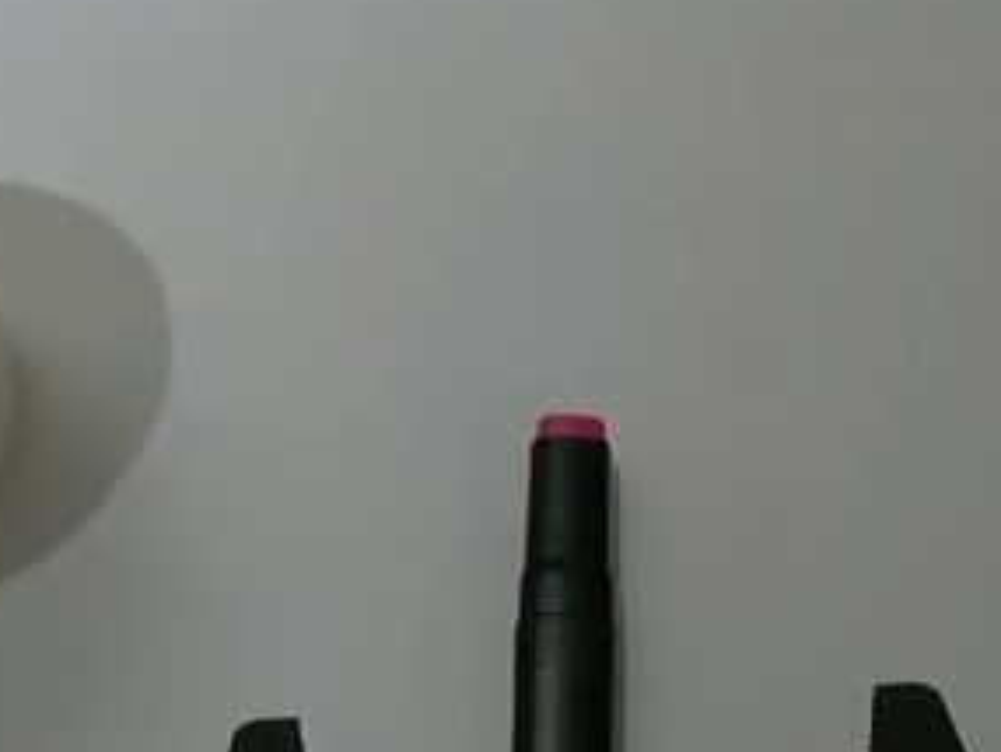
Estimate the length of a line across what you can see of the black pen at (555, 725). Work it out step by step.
True span ~ 1.5 cm
Edge pixels: (516, 725), (610, 725)
Apparent span = 610 - 516 = 94 px
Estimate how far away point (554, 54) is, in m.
0.307
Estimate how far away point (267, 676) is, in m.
0.235
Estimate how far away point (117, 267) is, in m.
0.279
